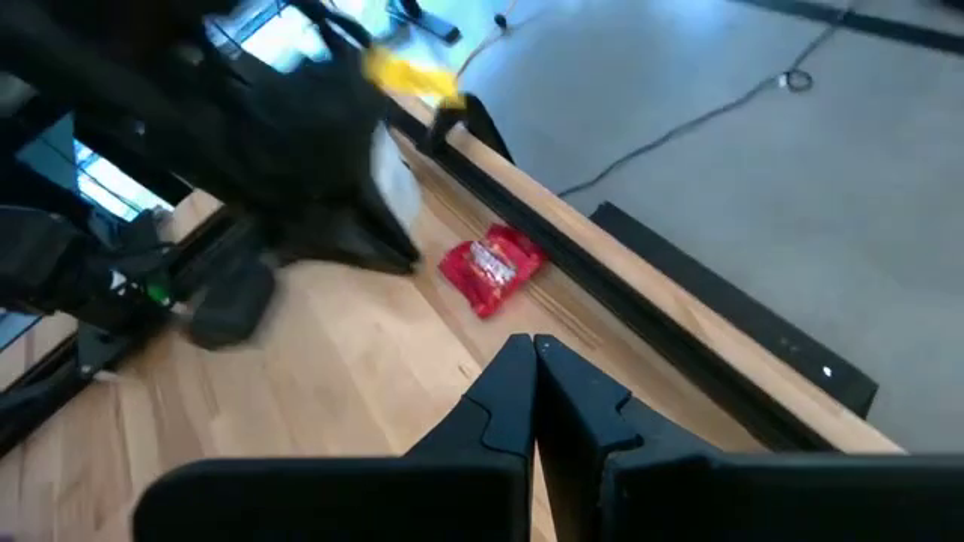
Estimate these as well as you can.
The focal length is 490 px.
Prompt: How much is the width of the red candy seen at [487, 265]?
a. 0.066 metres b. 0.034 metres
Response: a.

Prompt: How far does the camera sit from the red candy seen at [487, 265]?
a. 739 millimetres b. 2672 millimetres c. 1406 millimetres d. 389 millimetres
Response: d.

